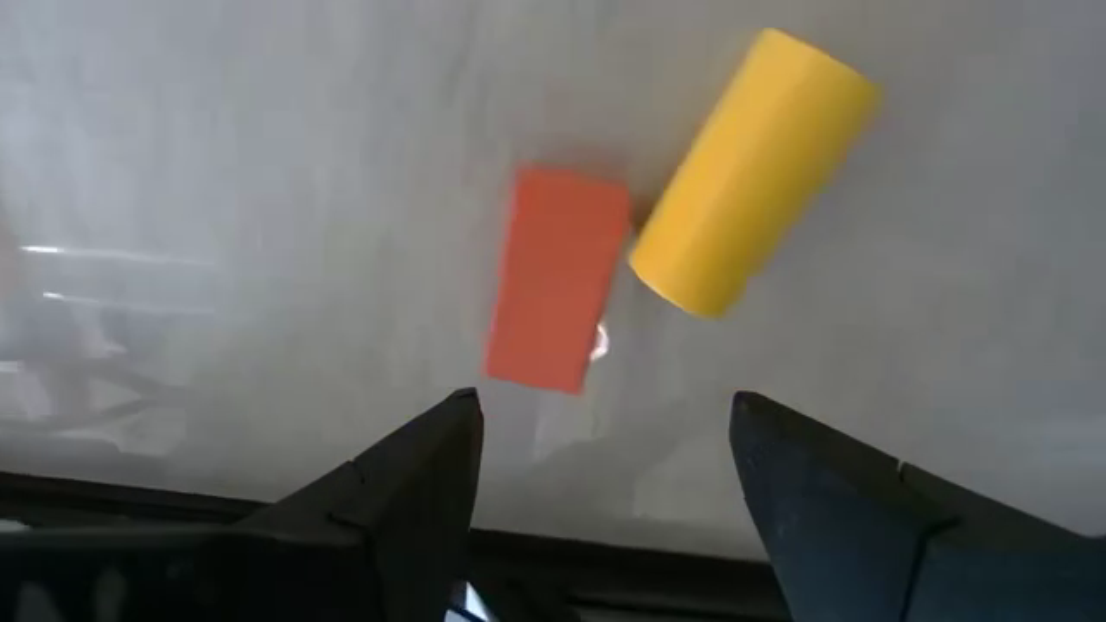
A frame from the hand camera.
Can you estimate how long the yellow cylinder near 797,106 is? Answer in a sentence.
It's 6.0 centimetres long.

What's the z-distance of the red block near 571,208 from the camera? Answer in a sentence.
It's 13.6 centimetres away.

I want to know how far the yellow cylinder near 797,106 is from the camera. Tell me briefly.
11.5 centimetres.

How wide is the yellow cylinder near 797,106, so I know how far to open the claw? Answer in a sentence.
It's about 2.9 centimetres across.

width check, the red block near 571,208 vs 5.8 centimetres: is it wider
no

